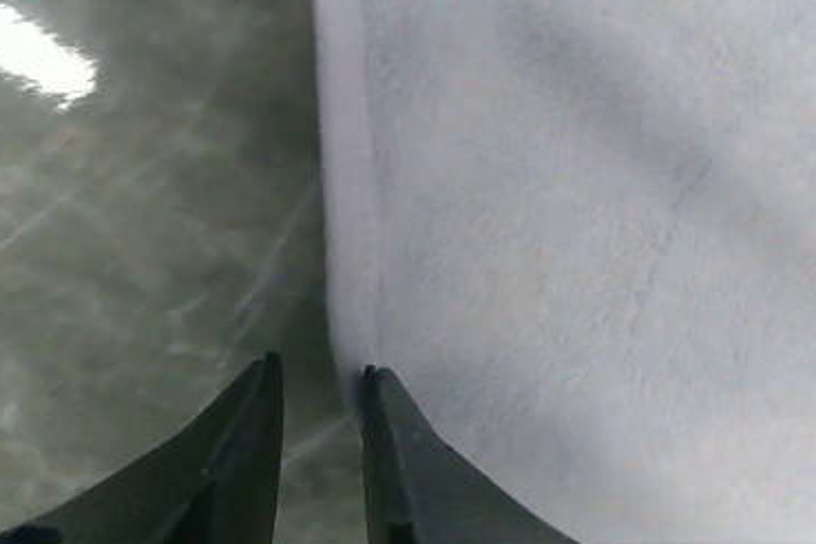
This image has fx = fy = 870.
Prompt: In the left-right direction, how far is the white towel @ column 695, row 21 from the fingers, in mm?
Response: Roughly 60 millimetres right for the white towel @ column 695, row 21.

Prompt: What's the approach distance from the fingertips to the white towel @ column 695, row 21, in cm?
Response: 4.0 centimetres from the fingertips.

